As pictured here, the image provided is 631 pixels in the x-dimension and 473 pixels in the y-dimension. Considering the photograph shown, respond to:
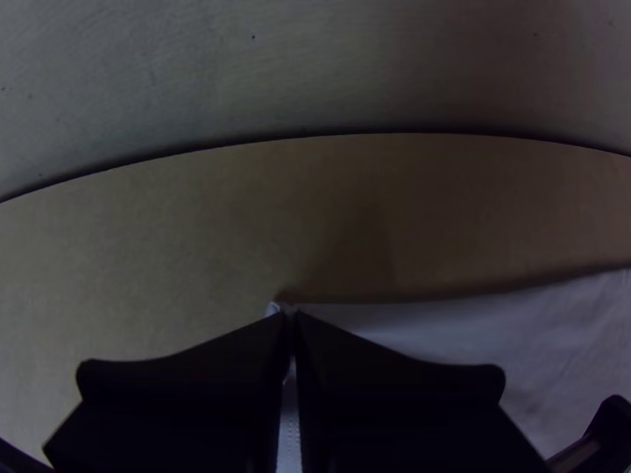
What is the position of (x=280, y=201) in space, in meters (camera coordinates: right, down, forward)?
(-0.016, -0.016, 0.133)

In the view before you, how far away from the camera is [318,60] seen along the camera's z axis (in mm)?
122

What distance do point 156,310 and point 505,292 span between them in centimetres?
16.5

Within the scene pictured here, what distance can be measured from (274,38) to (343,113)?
0.205 feet

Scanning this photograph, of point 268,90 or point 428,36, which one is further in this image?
point 268,90

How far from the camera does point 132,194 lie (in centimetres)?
13.3

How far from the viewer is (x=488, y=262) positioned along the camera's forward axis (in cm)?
13.3

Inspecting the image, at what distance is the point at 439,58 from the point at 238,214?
0.12m

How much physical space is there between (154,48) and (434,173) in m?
0.14

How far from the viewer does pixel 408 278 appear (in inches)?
5.07

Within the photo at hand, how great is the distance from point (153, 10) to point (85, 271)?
4.96 inches

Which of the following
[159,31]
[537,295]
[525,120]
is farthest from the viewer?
[525,120]

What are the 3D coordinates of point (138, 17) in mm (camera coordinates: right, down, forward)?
(-67, -88, 80)

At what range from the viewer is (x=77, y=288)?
11.6cm

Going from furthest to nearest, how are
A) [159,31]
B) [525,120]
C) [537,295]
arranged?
[525,120] > [537,295] > [159,31]

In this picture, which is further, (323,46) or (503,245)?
(503,245)

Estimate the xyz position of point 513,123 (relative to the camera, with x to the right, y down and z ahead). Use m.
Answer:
(0.140, -0.078, 0.169)

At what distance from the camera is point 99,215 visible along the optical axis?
0.13 metres

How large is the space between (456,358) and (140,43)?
0.659 feet

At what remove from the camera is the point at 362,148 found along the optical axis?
144mm

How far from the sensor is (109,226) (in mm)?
127

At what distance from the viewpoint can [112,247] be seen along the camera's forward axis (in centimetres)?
12.4

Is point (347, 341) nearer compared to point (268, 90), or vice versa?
point (347, 341)
